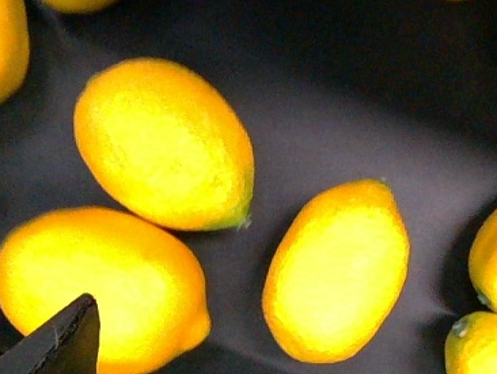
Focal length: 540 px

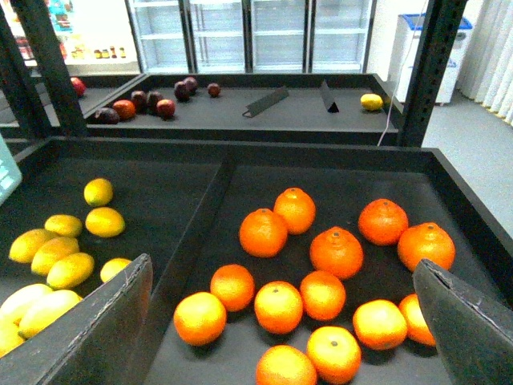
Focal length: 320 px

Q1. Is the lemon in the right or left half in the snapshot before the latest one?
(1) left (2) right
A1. 2

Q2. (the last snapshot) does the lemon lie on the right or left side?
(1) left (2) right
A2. 1

